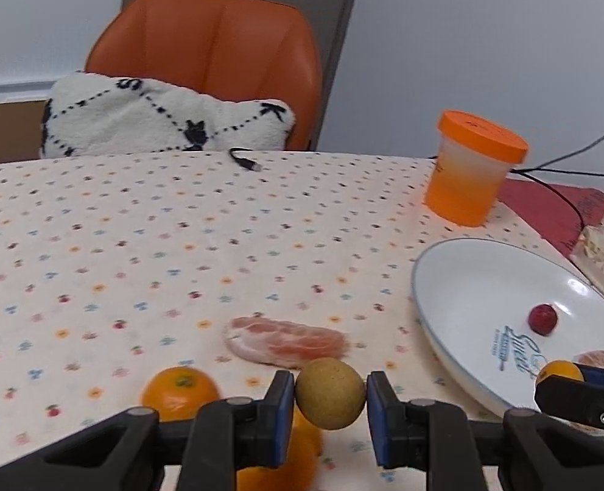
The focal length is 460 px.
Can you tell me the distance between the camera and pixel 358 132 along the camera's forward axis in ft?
5.617

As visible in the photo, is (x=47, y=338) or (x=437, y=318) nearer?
(x=47, y=338)

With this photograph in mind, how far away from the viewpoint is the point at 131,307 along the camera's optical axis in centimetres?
27.3

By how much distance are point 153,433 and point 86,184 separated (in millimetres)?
358

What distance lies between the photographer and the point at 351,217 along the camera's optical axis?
1.417 feet

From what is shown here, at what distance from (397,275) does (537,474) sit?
0.996 ft

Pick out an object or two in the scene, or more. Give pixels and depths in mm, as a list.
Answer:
- orange-lidded tub (472, 173): 447 mm
- oranges (181, 392): 191 mm
- round tan-brown fruit (330, 392): 141 mm
- plate (472, 295): 342 mm
- orange chair (210, 51): 872 mm

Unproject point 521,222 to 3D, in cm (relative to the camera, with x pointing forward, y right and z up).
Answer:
(51.2, 26.9, 3.2)

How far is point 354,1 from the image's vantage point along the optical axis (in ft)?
5.435

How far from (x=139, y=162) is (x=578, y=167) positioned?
93.7cm

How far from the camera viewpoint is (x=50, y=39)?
50.48 inches

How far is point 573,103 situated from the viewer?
2.937 ft

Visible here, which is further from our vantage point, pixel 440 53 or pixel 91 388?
pixel 440 53

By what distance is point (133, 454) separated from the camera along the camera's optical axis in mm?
75

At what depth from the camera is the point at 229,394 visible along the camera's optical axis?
0.234 meters

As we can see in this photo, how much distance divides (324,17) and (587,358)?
1.717 m

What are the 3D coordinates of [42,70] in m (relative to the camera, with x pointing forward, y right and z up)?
(1.328, -0.924, 0.628)

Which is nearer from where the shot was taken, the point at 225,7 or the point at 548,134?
the point at 225,7
